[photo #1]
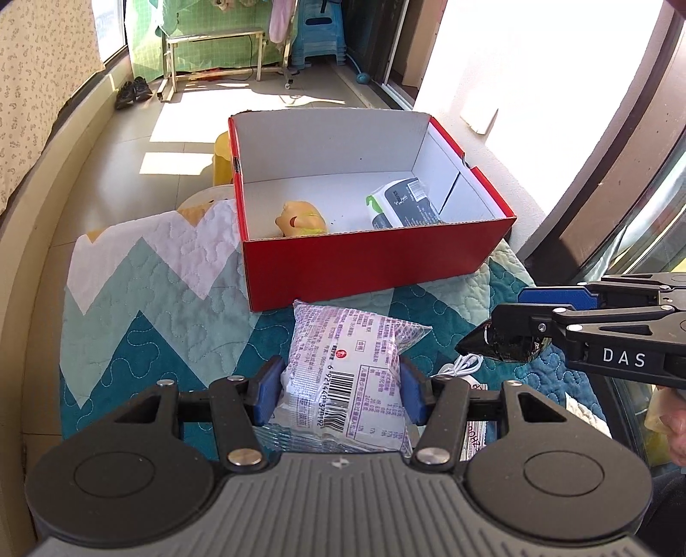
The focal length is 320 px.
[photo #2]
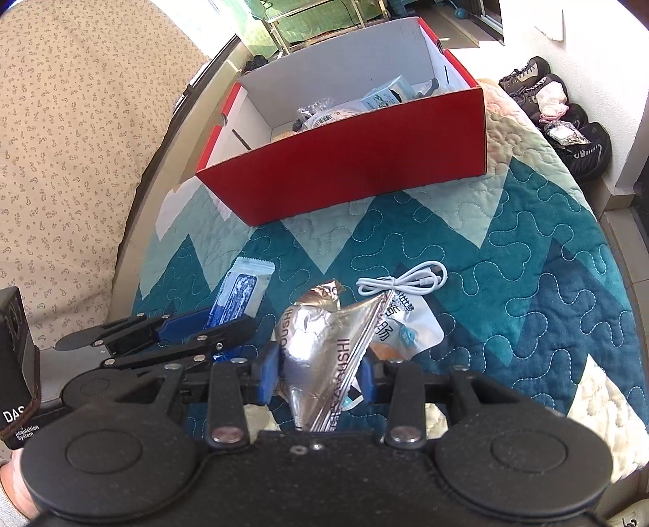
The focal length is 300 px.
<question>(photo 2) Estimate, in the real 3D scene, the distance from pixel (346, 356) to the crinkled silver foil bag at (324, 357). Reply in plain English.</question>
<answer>Just about 0.010 m.</answer>
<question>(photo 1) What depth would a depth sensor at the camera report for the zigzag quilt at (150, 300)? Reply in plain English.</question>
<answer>Somewhere near 0.300 m.</answer>
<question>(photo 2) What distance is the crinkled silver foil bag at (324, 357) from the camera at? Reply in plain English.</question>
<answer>0.128 m or so.</answer>
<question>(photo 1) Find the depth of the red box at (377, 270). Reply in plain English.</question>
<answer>Close to 0.310 m.</answer>
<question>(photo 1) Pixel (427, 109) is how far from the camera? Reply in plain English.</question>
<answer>About 1.049 m.</answer>
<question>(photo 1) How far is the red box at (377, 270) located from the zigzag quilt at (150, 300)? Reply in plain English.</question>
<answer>About 0.240 m.</answer>
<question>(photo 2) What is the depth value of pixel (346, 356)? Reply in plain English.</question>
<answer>It's 0.124 m away.</answer>
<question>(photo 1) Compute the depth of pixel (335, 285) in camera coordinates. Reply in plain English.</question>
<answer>It's 0.313 m away.</answer>
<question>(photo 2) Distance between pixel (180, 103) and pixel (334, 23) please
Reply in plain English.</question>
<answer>Looks like 1.105 m.</answer>
